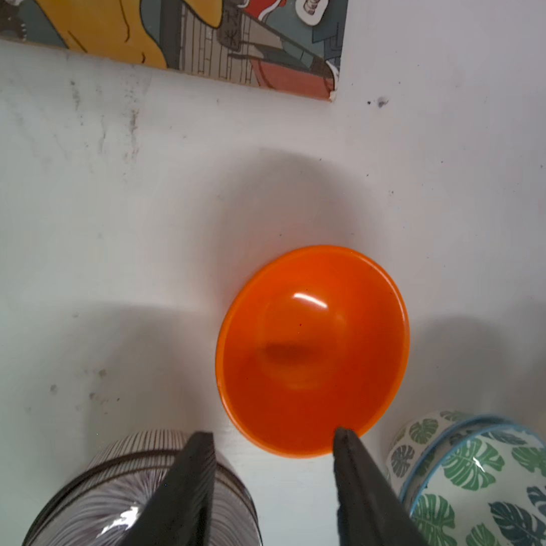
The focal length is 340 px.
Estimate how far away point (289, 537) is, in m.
0.263
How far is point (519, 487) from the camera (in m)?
0.250
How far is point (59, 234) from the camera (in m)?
0.191
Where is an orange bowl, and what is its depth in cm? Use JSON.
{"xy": [312, 341], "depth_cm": 23.3}
